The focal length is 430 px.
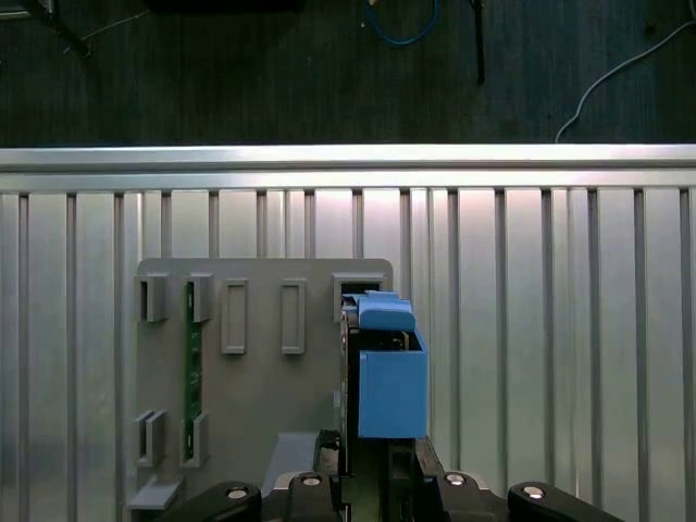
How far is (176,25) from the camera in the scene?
119.3 cm

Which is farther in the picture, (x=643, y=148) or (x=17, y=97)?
(x=17, y=97)

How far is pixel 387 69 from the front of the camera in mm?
1189

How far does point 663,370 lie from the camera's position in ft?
1.176

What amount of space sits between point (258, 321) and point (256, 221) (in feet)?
0.268

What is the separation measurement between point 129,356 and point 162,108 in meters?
1.035

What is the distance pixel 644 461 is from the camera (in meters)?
0.360

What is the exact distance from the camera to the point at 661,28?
121.2 centimetres

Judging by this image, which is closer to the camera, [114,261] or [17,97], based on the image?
[114,261]

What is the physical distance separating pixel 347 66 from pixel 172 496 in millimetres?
1138

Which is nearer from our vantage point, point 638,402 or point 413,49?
point 638,402

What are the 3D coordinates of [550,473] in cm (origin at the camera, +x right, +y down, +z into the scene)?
(16.9, 17.4, 35.6)

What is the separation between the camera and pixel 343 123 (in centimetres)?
118.4

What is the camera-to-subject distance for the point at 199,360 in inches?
13.42

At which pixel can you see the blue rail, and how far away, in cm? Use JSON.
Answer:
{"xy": [385, 381], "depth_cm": 11.6}

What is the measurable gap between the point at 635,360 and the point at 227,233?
0.357 metres

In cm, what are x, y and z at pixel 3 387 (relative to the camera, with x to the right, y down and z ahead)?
(-28.3, 10.0, 34.9)

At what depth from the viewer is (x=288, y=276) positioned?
1.135ft
